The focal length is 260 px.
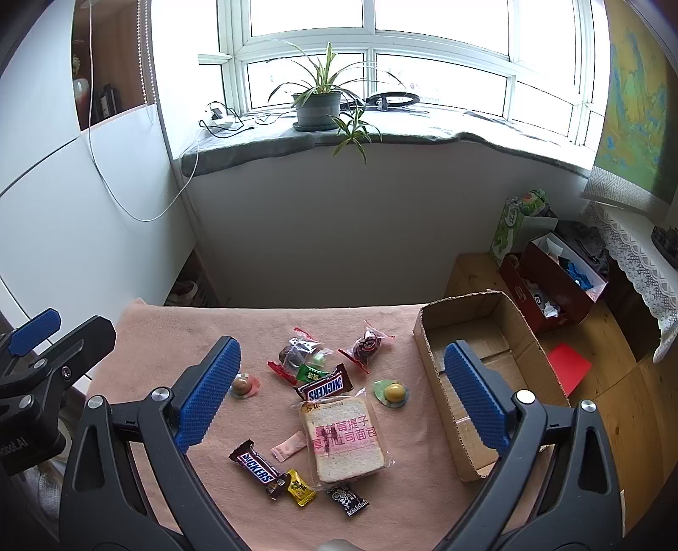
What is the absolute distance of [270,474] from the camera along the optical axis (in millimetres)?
230

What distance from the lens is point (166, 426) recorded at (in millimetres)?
53

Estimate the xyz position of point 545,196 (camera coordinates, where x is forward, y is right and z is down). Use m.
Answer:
(0.672, 0.709, -0.245)

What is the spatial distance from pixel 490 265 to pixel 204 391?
101.9 cm

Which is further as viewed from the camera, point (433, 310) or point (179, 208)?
point (179, 208)

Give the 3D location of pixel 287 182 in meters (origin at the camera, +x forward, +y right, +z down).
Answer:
(0.730, -0.154, -0.251)

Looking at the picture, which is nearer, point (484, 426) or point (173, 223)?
point (484, 426)

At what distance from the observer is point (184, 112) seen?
0.659 m

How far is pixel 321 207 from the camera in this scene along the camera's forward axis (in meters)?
0.791

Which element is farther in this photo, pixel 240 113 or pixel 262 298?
pixel 240 113

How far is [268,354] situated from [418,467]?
278mm

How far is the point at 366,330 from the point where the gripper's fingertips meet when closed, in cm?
29.3

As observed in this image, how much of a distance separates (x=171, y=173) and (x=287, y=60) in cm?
94.5

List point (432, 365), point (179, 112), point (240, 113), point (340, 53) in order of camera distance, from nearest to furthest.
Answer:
1. point (432, 365)
2. point (179, 112)
3. point (340, 53)
4. point (240, 113)

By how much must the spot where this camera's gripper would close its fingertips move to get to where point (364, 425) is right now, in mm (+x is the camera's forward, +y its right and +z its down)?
(140, 28, 150)

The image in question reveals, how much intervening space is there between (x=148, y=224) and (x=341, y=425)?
0.674 meters

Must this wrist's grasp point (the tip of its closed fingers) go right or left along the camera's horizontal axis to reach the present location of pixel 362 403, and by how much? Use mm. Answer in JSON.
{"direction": "right", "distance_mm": 26}

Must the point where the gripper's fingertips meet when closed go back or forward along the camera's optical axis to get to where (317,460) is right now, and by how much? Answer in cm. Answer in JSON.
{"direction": "forward", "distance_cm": 11.0}

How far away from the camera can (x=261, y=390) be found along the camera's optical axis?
1.117 feet

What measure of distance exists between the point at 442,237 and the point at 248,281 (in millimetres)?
757

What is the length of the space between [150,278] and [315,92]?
0.687 meters

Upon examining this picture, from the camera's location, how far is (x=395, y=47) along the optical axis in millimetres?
985

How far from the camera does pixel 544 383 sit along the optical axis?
265 mm

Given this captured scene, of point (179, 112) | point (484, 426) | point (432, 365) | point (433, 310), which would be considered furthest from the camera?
point (179, 112)

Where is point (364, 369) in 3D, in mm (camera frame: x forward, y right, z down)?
(351, 34, 145)

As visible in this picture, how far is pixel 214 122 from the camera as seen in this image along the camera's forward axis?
0.821 m

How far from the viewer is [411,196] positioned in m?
0.775
